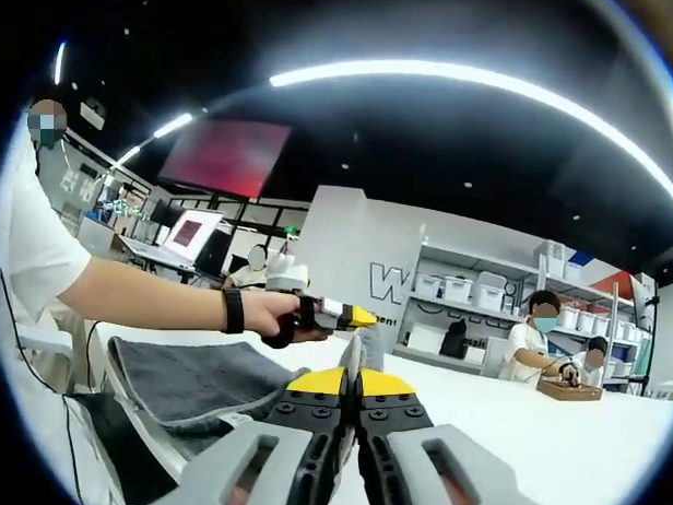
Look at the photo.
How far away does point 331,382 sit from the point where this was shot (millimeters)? Its depth is about 90 mm.
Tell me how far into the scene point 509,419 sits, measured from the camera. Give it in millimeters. About 374 mm.
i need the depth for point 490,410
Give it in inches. Point 490,410 sits about 18 in away.
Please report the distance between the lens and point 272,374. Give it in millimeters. That's 419 mm.
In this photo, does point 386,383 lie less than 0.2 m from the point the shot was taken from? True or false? True
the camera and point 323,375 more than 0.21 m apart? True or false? False
